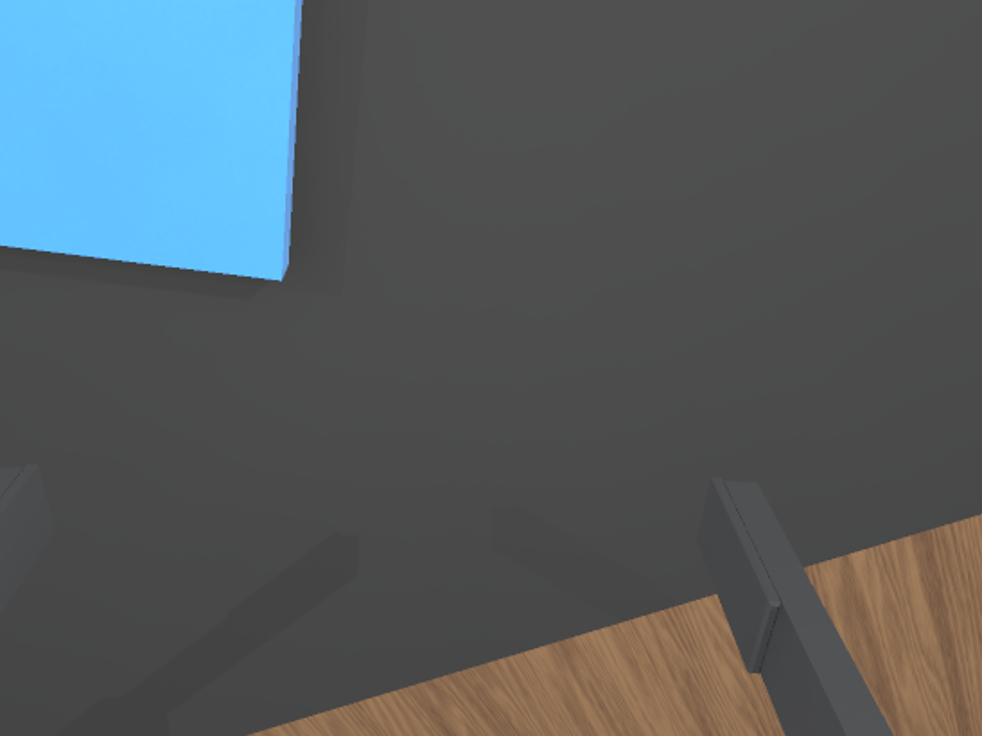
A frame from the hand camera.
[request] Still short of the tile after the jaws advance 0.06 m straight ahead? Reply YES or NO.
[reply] NO
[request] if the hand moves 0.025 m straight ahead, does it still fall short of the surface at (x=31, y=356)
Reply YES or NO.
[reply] YES
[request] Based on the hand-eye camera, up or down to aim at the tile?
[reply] up
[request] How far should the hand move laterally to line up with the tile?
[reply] 0.050 m left
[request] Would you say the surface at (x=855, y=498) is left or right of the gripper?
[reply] right
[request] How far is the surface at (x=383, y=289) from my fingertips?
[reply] 0.054 m
